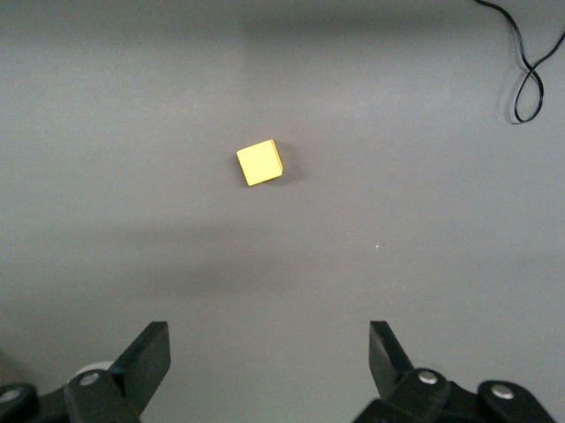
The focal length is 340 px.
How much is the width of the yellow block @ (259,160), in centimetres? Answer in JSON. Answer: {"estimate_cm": 5}
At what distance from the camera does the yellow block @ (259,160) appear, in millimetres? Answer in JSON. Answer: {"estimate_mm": 466}
